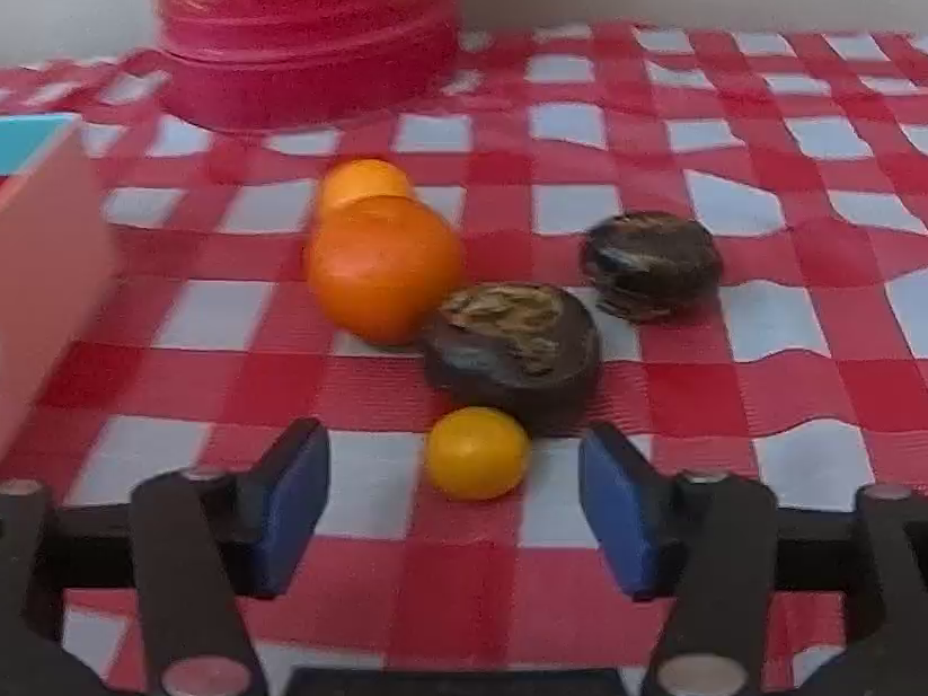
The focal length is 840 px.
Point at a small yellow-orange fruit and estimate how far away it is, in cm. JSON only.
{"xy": [478, 454], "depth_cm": 17.6}
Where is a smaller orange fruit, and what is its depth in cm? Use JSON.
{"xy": [364, 184], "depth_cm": 25.2}
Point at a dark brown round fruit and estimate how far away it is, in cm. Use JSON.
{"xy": [511, 349], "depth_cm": 19.1}
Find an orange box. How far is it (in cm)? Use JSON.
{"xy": [5, 288], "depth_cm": 19.6}
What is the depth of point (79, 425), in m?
0.207
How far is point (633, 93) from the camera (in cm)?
36.1
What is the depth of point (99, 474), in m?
0.192
